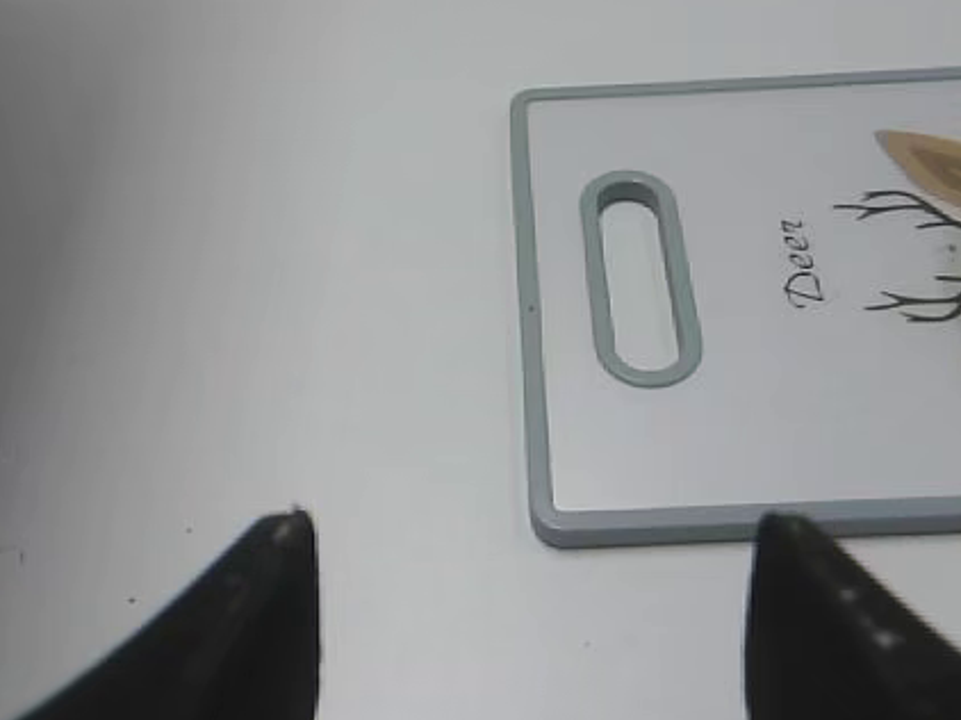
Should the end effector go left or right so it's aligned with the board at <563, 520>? right
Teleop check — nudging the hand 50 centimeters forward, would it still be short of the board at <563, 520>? No.
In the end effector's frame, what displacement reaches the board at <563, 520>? 1.3 centimeters to the right, then 12.9 centimeters down, then 22.5 centimeters forward.
